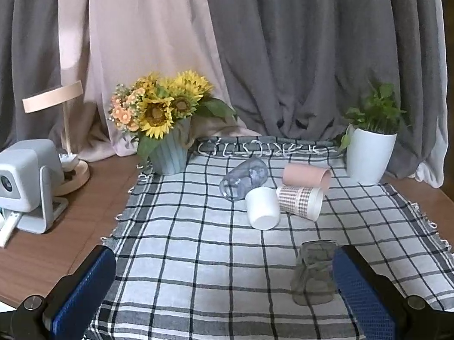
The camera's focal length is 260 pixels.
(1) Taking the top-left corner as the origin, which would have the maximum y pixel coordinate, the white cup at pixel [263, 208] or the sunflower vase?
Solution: the white cup
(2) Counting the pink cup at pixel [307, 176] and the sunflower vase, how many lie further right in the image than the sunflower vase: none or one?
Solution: one
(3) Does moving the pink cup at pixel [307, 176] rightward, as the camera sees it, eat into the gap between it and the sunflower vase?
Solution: no
